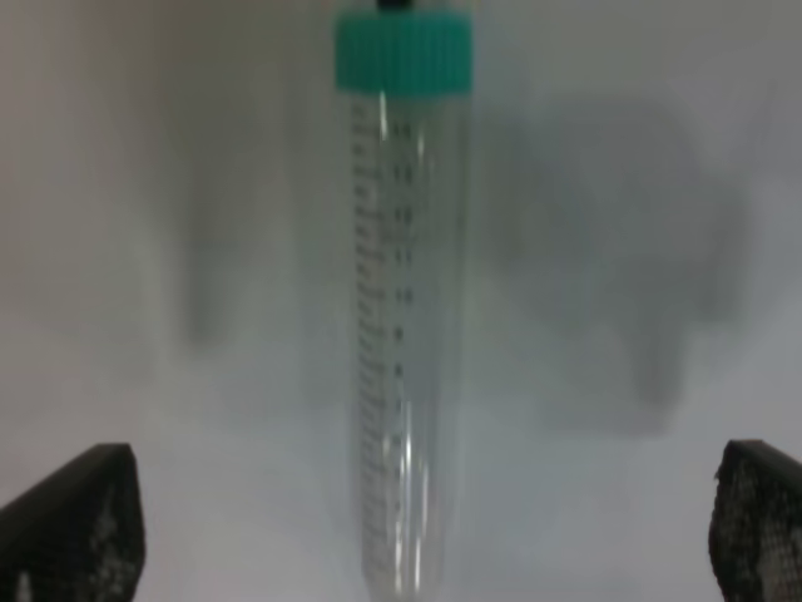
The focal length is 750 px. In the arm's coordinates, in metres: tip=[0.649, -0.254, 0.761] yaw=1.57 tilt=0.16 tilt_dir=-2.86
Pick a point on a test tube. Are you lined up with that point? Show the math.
Test tube: at (404, 315)
Where the gripper would land: (428, 435)
Gap right in the picture ≈ -0.005 m
Gap up in the picture ≈ 0.025 m
Picture right, in the arm's axes = (cos(yaw), sin(yaw)) = (cos(1.57), sin(1.57)) = (0.001, 1.000)
Picture up, in the arm's axes = (-sin(yaw), cos(yaw)) = (-1.000, 0.001)
Move = gap right * picture right + gap up * picture up = -0.005 * (0.001, 1.000) + 0.025 * (-1.000, 0.001) = (-0.025, -0.005) m
Target = tip + move = (0.649, -0.254) + (-0.025, -0.005) = (0.624, -0.259) m
Distance to move = sqrt((-0.025)^2 + (-0.005)^2) = 0.025 m
Lined up (within 0.02 m)? 0.025 >= 0.02, so no
